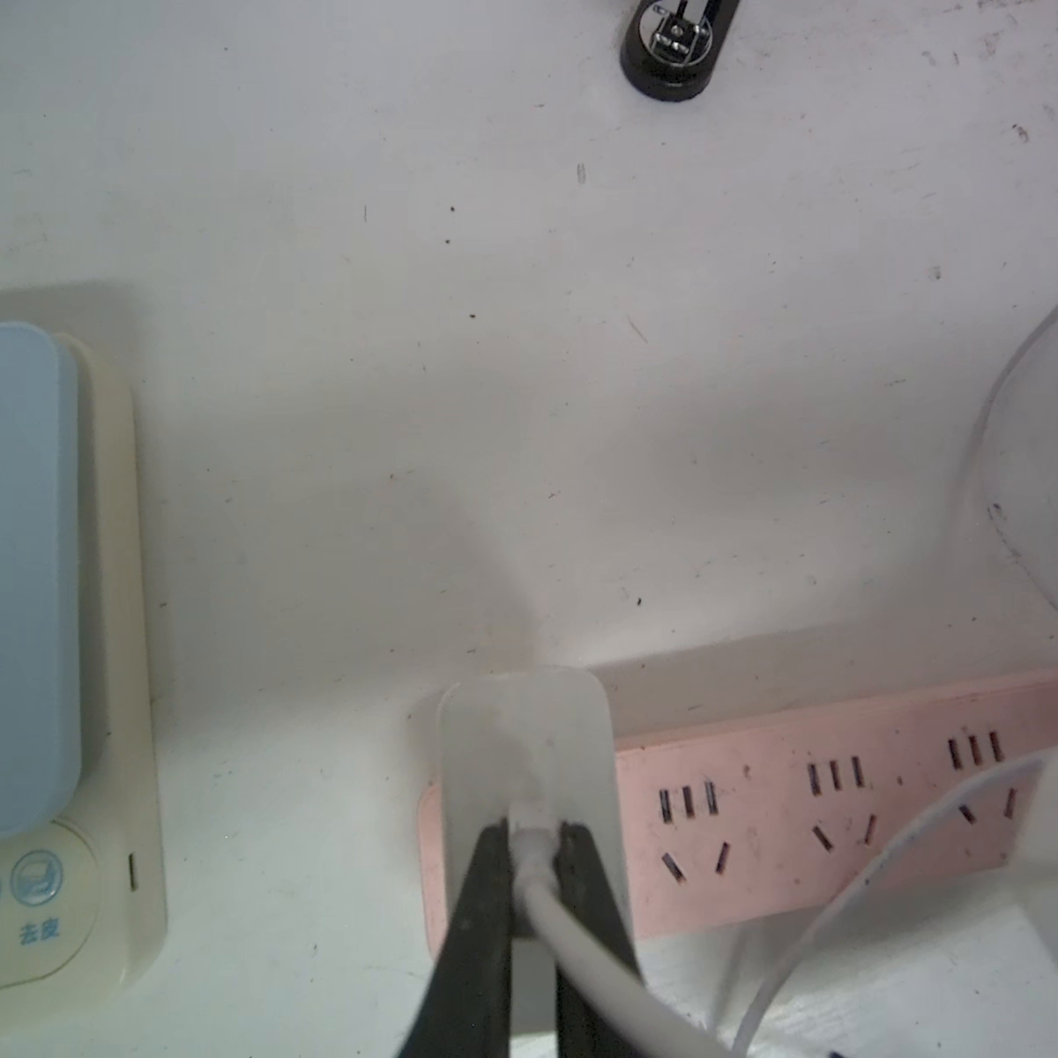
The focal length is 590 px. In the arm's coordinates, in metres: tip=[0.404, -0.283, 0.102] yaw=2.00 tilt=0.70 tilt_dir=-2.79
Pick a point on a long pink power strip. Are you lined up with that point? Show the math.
Long pink power strip: pixel (845, 826)
Where the gripper would land if lowered straight down: (539, 857)
Error right in the image ≈ 0.088 m
Error up in the image ≈ -0.010 m, after correcting for the viewing angle (in raw pixels, the point is above the landing spot)
Image right, in the arm's axes = (cos(yaw), sin(yaw)) = (cos(2.00), sin(2.00)) = (-0.416, 0.909)
Image up, in the arm's axes = (-sin(yaw), cos(yaw)) = (-0.909, -0.416)
Move = error right × image right + error up × image up = 0.088 × (-0.416, 0.909) + (-0.010) × (-0.909, -0.416) = (-0.028, 0.084) m
New position = tip + move = (0.404, -0.283) + (-0.028, 0.084) = (0.376, -0.199) m
Distance to move = √((-0.028)² + 0.084²) = 0.089 m
Lined up (within 0.02 m)? 0.089 ≥ 0.02, so no
